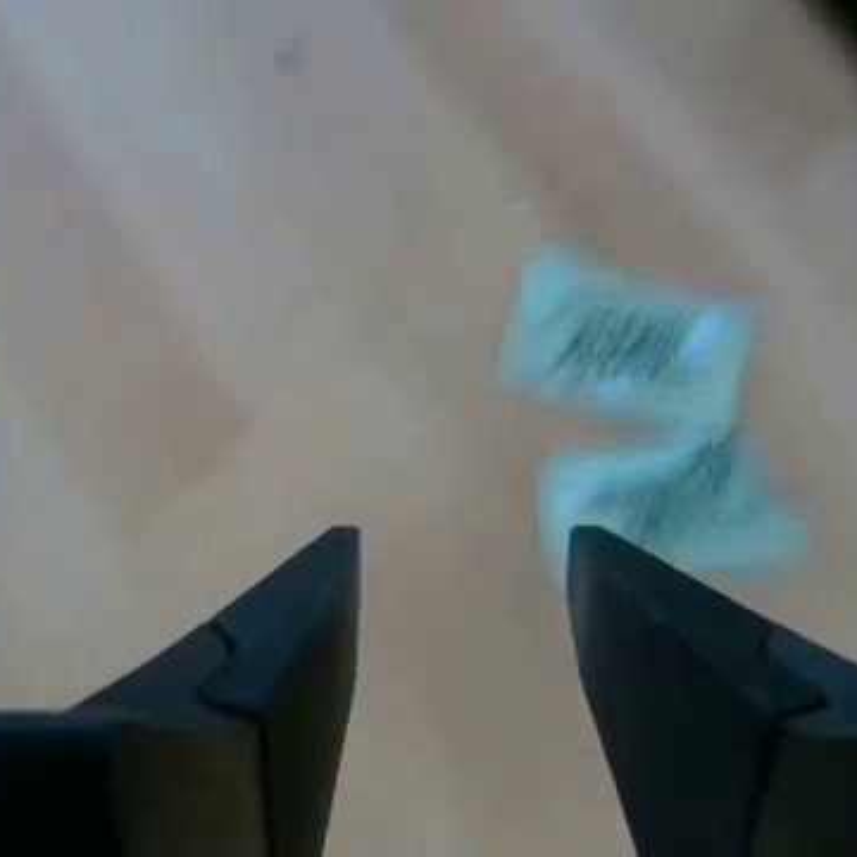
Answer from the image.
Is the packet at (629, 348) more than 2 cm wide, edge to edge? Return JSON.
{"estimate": true}
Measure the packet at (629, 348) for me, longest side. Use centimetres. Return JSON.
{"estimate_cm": 5.8}
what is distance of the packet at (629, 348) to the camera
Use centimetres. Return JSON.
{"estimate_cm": 19.3}
